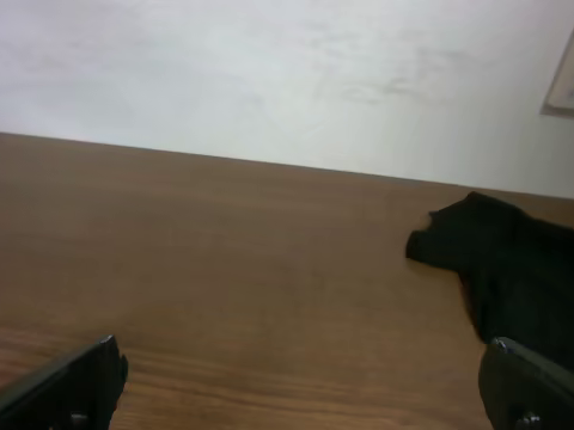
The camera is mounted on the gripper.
Looking down the gripper's axis, how far ahead of the tips is the black garment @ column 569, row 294? No need to be exact. Approximately 24 cm.
Is the black garment right of the gripper or left of it? Right.
